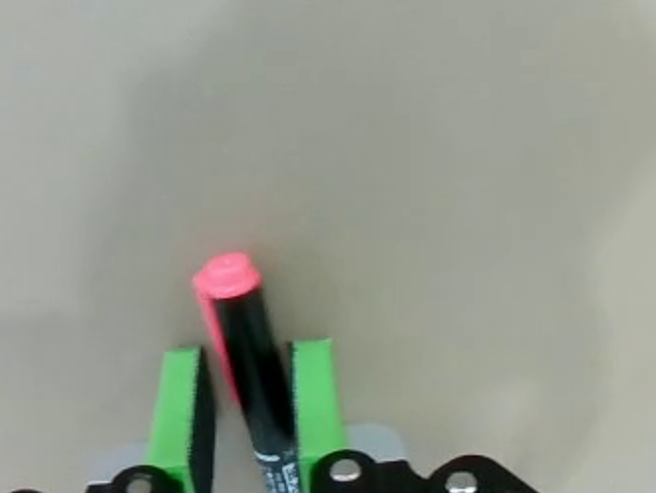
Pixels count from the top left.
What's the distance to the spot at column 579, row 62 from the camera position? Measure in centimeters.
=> 13.7
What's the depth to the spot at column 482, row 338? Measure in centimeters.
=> 16.2
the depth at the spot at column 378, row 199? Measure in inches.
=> 5.7
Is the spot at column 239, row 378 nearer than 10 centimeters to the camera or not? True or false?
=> false
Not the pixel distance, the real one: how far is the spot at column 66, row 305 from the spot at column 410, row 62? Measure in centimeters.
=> 9.0
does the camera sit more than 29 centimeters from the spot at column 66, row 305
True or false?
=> false
